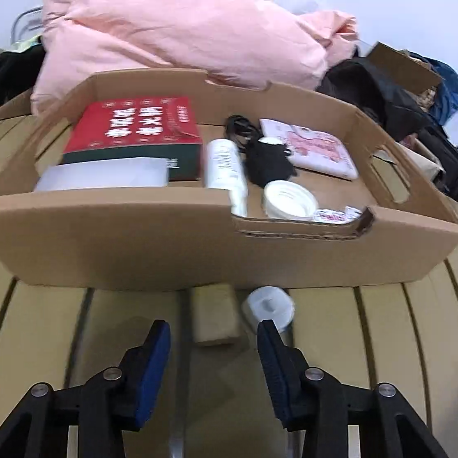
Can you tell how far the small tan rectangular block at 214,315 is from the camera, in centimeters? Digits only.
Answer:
12.7
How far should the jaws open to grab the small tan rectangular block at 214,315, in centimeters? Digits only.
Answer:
2.3
